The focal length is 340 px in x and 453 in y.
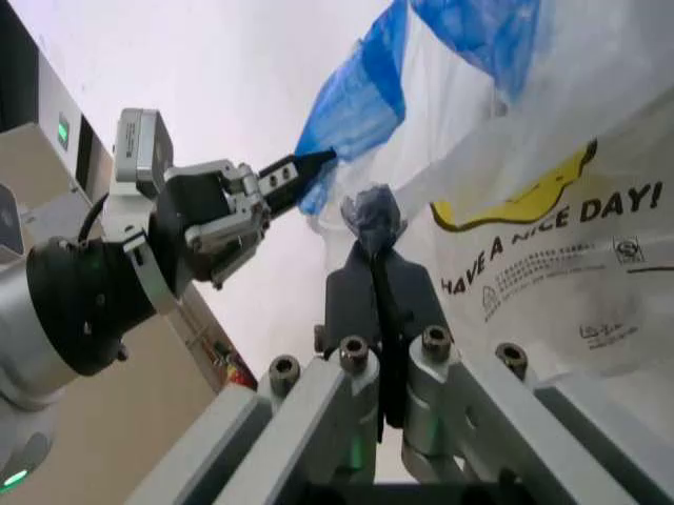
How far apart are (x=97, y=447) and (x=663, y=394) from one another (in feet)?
6.417

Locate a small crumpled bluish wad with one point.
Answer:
(371, 213)

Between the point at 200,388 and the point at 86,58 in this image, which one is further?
the point at 200,388

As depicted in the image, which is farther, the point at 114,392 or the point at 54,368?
the point at 114,392

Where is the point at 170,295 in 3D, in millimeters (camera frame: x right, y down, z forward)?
(-103, 19, 215)

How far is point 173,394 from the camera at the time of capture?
1904 mm

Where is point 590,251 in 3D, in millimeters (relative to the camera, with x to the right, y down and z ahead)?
(264, -3, 347)

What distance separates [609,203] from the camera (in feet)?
1.083

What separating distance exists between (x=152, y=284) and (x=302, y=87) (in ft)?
1.154

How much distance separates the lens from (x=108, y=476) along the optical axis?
1.558 meters

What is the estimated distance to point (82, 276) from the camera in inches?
7.59

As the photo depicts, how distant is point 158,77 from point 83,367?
554 mm

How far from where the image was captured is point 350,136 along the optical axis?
0.256 m

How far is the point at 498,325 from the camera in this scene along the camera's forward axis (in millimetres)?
457

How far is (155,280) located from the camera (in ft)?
0.676

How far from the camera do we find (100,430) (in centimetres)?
158.9

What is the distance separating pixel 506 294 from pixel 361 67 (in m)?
0.312

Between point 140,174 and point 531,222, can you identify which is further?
point 531,222
